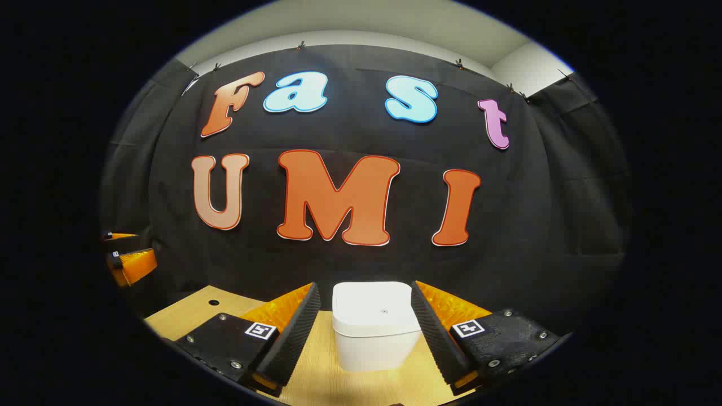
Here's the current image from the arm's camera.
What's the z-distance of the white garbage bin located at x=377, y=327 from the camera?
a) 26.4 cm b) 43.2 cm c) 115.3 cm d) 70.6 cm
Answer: a) 26.4 cm
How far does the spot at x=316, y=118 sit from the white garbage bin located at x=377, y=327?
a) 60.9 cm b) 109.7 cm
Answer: a) 60.9 cm
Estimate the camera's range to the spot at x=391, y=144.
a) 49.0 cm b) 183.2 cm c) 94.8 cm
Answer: a) 49.0 cm
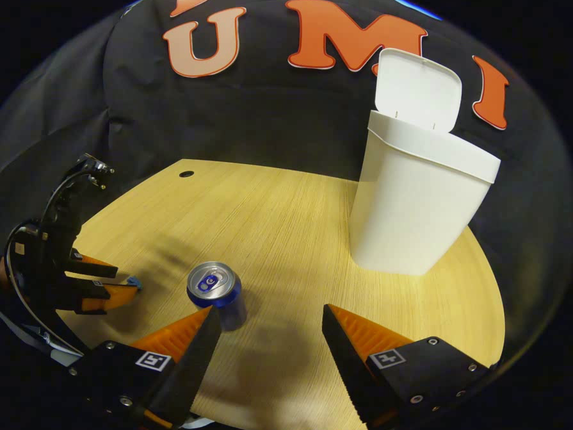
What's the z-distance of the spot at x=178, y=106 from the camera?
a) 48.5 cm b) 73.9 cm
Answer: a) 48.5 cm
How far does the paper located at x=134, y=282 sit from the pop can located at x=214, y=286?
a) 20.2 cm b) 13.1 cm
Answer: a) 20.2 cm
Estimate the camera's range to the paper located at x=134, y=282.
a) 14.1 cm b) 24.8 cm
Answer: b) 24.8 cm
